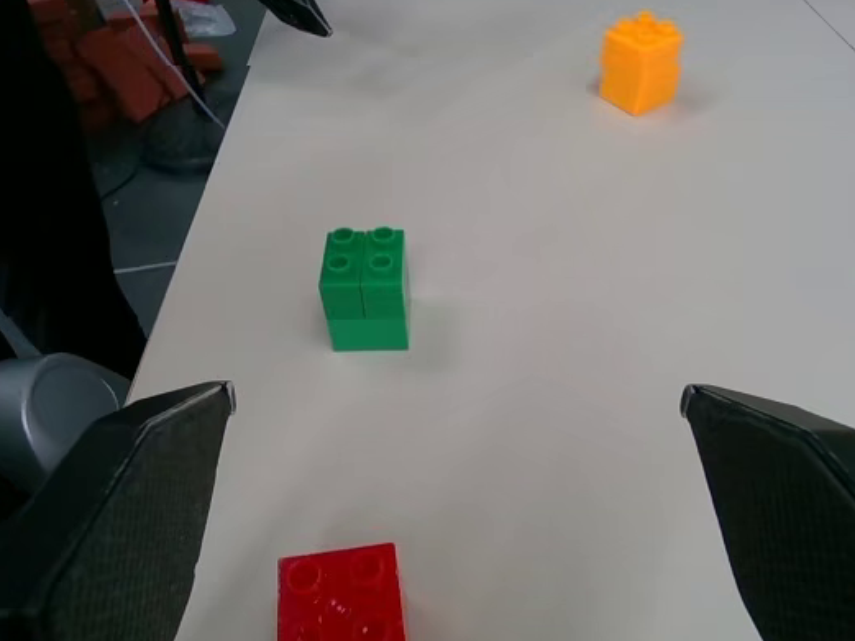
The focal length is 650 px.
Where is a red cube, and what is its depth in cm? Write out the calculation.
Pixel: (342, 633)
Edges: (277, 640), (402, 623)
Size in the image = √((402 − 277)² + (640 − 623)²) = 126 px
True size ≈ 2.9 cm
Distance from the camera = focal length × true size / size in the image = 650 × 2.9 / 126 = 15.0 cm
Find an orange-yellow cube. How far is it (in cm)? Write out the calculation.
Pixel: (642, 46)
Edges: (635, 114), (644, 13)
Size in the image = √((644 − 635)² + (114 − 13)²) = 101 px
True size ≈ 5.3 cm
Distance from the camera = focal length × true size / size in the image = 650 × 5.3 / 101 = 34.1 cm
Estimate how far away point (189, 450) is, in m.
0.080
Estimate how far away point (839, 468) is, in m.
0.067
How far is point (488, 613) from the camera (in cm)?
18.2
